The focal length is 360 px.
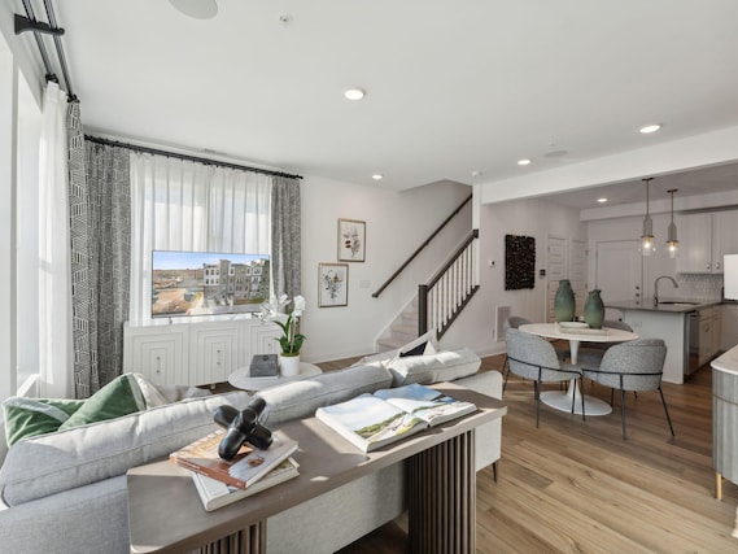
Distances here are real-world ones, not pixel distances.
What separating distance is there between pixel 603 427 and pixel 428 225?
160 inches

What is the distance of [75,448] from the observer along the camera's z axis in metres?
1.00

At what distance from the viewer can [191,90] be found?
2.63 m

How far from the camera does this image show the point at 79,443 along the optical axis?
1.02m

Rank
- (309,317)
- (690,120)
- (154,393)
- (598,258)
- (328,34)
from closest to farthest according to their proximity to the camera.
(154,393) < (328,34) < (690,120) < (309,317) < (598,258)

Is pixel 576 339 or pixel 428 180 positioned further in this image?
pixel 428 180

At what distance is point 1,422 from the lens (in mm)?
1648

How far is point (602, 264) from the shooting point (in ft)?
24.0

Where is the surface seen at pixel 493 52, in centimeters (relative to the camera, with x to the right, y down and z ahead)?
(74, -133, 212)

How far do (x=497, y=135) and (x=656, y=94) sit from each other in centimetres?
120

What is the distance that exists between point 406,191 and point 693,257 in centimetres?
480

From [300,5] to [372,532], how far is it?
106 inches

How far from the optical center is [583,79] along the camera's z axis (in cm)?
238

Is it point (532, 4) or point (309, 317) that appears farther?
point (309, 317)

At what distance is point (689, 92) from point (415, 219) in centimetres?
388

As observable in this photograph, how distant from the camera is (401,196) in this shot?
5.91 m

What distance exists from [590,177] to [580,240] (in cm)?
365

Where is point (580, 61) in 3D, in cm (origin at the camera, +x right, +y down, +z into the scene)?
(130, -132, 218)

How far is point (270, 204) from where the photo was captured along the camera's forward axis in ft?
14.8

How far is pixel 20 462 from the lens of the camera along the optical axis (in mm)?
928

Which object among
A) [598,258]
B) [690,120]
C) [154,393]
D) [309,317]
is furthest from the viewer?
[598,258]

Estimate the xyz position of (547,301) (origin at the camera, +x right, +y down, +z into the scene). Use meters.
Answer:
(3.28, 0.45, 6.52)

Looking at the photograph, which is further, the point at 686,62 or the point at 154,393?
the point at 686,62
